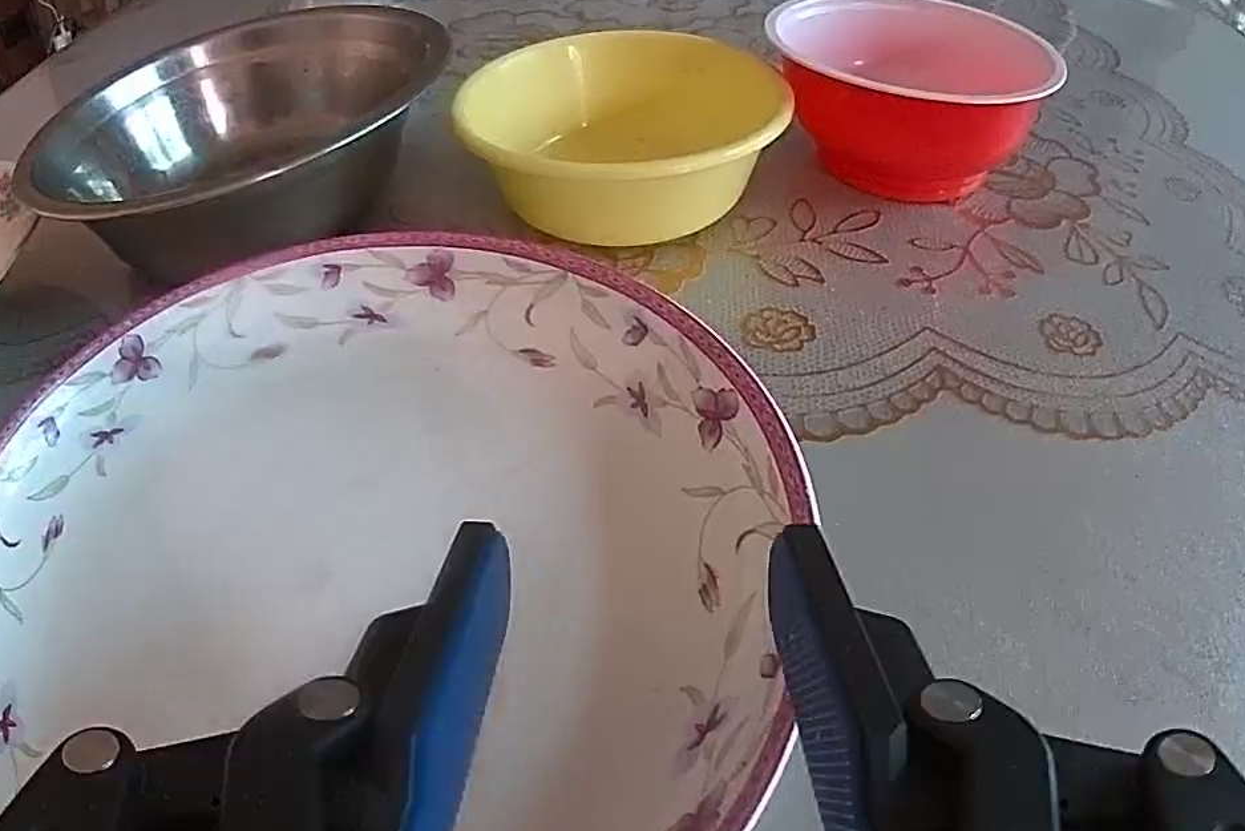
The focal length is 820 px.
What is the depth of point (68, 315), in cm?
24.8
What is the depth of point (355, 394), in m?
0.207
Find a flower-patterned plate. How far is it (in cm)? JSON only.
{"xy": [186, 528], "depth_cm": 17.2}
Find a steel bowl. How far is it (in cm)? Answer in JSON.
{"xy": [253, 138], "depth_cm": 31.8}
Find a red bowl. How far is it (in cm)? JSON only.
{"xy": [917, 96], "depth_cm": 24.0}
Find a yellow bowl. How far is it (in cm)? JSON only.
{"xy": [622, 138], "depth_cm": 31.6}
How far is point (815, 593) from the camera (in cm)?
9.2
